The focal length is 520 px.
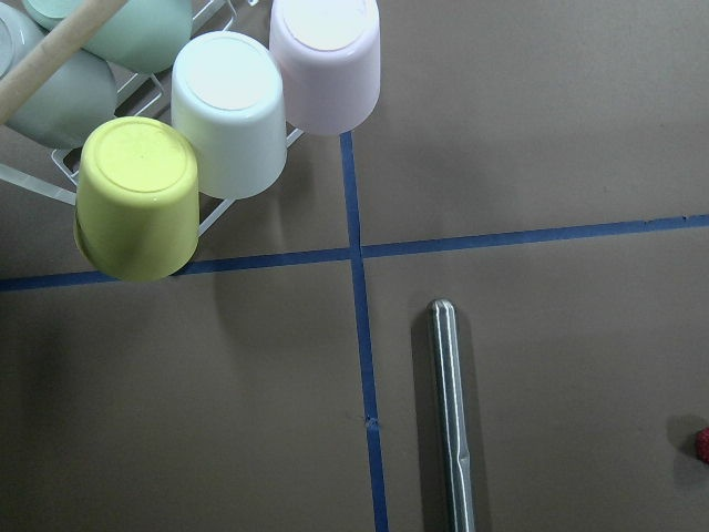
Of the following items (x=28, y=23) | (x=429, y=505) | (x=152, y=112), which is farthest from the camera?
(x=152, y=112)

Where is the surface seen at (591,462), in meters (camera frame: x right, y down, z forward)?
(0.182, 0.149, 0.396)

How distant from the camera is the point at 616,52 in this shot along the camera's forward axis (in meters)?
0.424

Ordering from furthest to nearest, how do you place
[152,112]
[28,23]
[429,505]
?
[152,112]
[429,505]
[28,23]

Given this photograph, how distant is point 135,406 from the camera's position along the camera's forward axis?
1.329 ft

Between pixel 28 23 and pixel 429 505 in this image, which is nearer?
pixel 28 23

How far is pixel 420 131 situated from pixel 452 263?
11.1 centimetres

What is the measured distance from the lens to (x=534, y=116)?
0.421 metres

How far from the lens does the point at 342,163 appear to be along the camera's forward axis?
0.420m

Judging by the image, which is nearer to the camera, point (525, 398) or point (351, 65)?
point (351, 65)

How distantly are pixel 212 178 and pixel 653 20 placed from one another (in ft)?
1.263

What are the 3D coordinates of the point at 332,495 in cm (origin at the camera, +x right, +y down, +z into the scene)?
(-1.7, 17.5, 39.7)

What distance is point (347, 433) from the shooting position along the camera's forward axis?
401mm

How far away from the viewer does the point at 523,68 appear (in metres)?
0.424

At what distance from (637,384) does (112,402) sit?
41.1 centimetres

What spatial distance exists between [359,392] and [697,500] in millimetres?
271

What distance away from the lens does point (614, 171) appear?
416 mm

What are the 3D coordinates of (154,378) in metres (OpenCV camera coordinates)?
(-0.158, 0.086, 0.407)

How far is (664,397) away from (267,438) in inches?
12.20

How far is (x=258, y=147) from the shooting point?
0.965ft

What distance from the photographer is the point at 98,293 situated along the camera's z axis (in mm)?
414

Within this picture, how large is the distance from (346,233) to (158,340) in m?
0.172
